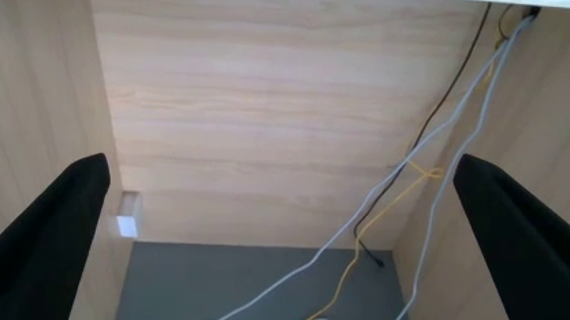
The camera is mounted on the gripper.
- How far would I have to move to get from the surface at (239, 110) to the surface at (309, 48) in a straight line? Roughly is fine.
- 196 millimetres
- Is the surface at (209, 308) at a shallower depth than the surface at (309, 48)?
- no
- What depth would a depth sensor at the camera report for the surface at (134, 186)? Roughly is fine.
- 1104 millimetres
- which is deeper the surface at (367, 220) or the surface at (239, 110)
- the surface at (367, 220)
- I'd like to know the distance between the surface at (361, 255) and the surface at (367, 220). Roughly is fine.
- 133 millimetres
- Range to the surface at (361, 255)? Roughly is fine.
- 1316 millimetres
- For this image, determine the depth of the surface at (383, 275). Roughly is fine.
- 1284 millimetres
